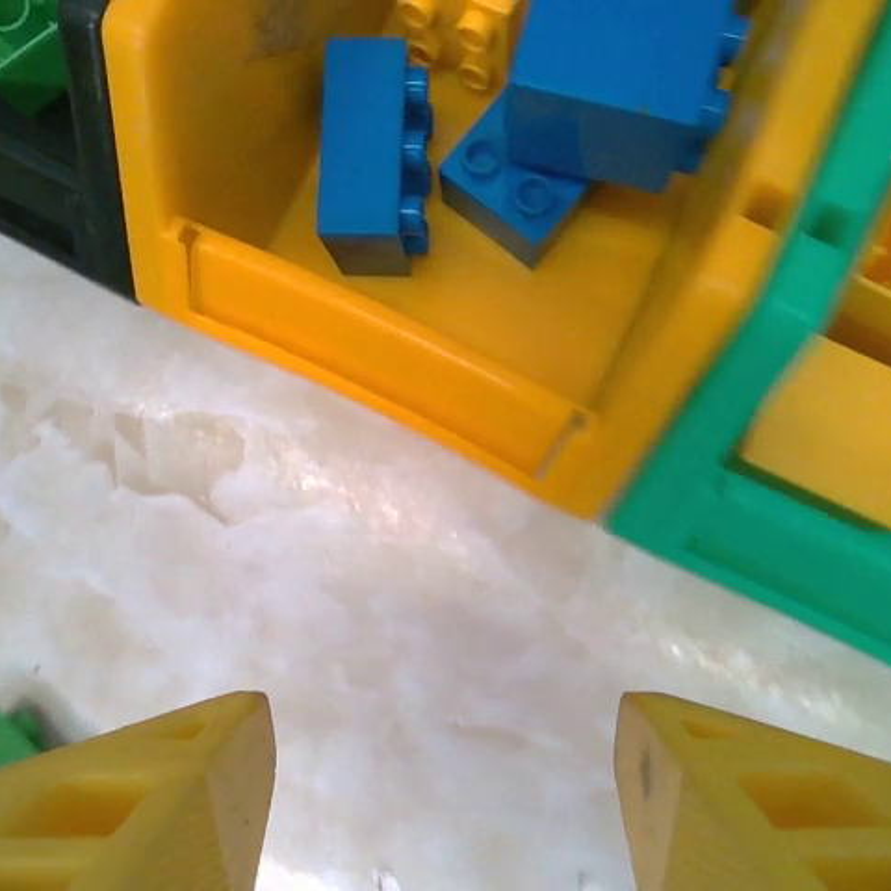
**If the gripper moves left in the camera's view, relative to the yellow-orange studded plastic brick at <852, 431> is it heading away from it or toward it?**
Away from it.

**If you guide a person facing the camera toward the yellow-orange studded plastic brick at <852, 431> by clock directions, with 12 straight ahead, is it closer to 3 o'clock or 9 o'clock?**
9 o'clock.

